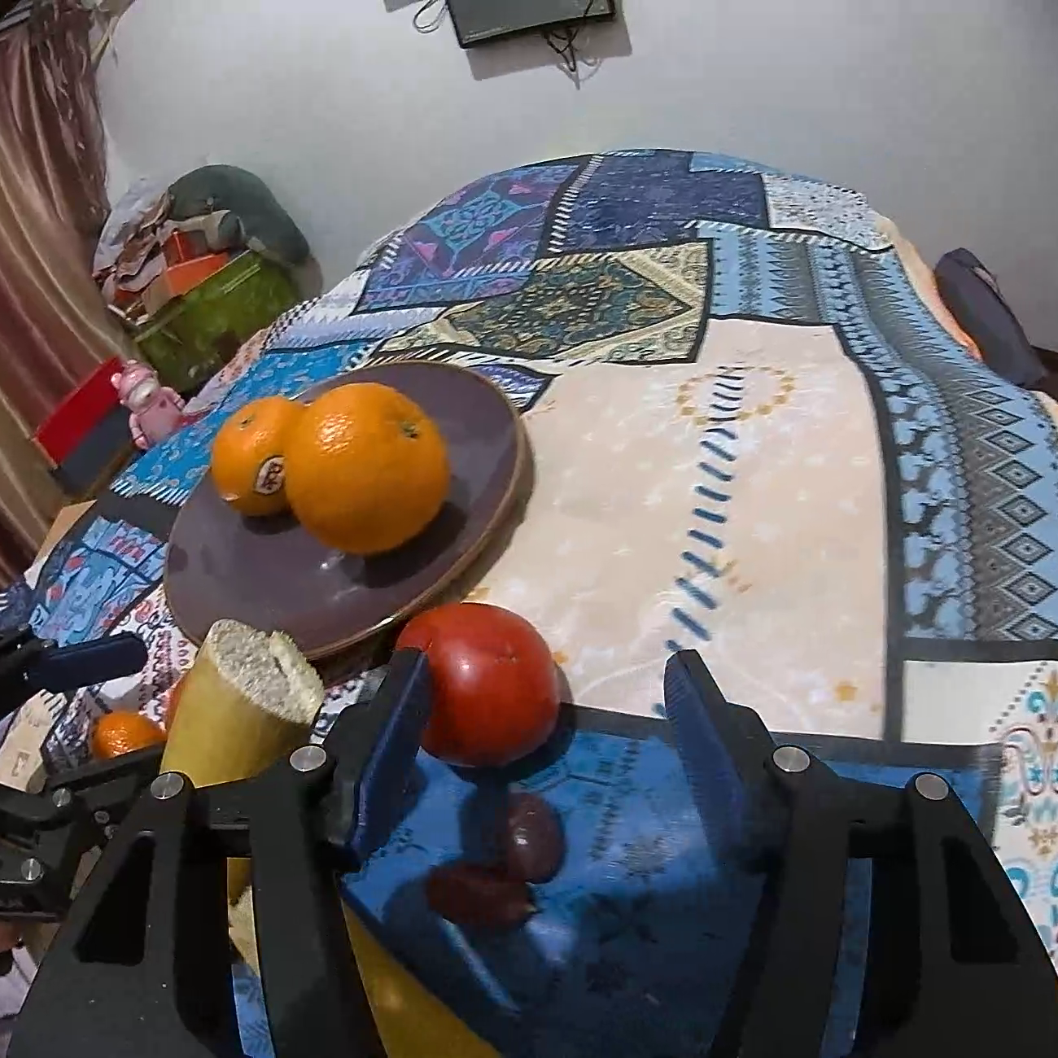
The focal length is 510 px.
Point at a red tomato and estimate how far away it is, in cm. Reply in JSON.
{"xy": [494, 710], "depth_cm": 12.0}
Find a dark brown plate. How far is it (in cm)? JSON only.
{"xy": [268, 574], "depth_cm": 20.8}
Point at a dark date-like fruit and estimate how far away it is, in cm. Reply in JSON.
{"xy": [535, 839], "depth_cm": 11.5}
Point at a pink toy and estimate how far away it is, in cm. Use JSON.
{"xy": [155, 405], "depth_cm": 77.4}
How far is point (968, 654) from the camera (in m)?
0.111
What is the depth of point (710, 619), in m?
0.149
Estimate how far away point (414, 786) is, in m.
0.139
